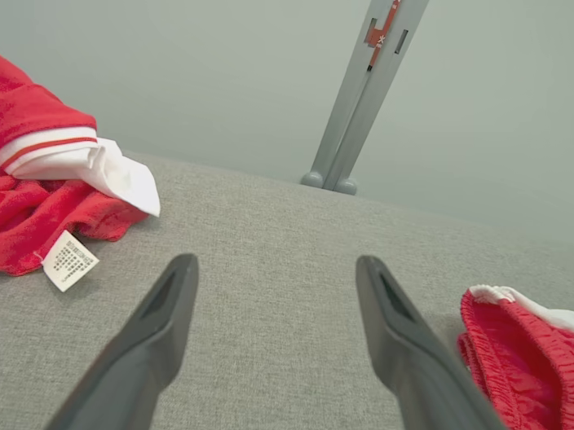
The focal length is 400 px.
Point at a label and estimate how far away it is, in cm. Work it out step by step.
Pixel: (71, 260)
Endpoints: (49, 278), (82, 245)
Span in pixels = √((82 − 49)² + (278 − 245)²) = 47 px
Actual span ≈ 2.6 cm
Distance = focal length × actual span / span in pixels = 400 × 2.6 / 47 = 22.1 cm
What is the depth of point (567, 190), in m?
0.77
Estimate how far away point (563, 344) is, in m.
0.22
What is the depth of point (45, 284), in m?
0.23
